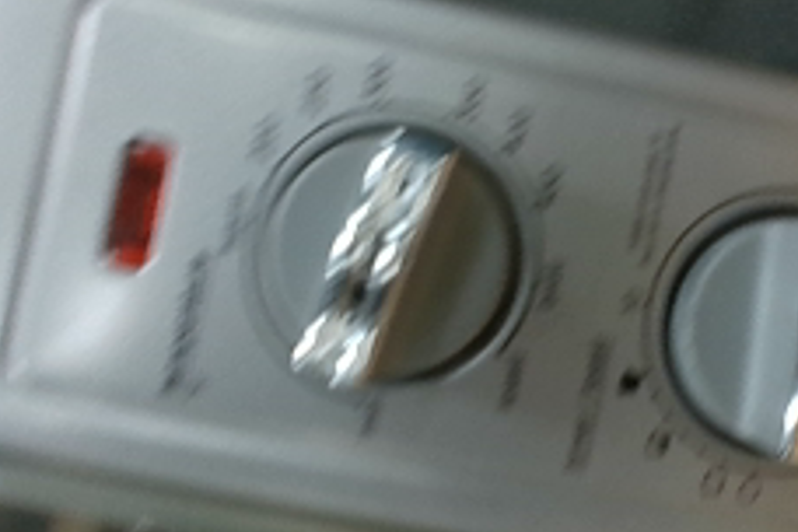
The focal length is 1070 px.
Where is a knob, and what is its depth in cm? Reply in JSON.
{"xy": [390, 274], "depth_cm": 13.7}
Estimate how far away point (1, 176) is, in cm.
15.8
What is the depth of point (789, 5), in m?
0.430
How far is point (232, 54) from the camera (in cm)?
15.9
